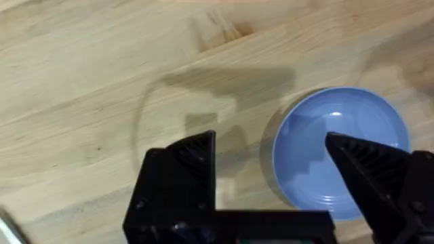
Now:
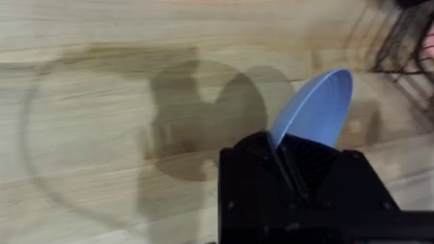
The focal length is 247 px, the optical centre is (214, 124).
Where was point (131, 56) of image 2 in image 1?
out of view
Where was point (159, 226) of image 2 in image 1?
[231, 121]
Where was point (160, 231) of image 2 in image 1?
[233, 126]
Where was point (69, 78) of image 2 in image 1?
out of view
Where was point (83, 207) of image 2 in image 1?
[155, 107]
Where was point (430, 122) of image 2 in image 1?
out of view
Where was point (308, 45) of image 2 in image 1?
out of view
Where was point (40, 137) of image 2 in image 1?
[105, 47]
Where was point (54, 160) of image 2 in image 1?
[121, 66]
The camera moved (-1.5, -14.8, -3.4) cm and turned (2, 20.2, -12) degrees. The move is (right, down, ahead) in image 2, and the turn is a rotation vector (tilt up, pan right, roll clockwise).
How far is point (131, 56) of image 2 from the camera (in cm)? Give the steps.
Same point in image 1: out of view, so can't triangulate
Estimated depth ≈ 32.5 cm
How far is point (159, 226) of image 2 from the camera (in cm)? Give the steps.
Same point in image 1: (231, 121)
Lens distortion: small
With the camera's turn undone = (231, 121) rotated by (-2, -20.2, 12) degrees = (142, 124)
Shift in y = 124 − 226 = -102 px
Pixels from centre = 124 − 124 = 0 px
Depth = (focal length × move down − pixels from centre × move ahead) / shift = (247 × (-14.8) − 0 × (-3.4)) / (-102) = (-3655.6 − 0) / (-102) = -3655.6 / (-102) = 35.8 cm
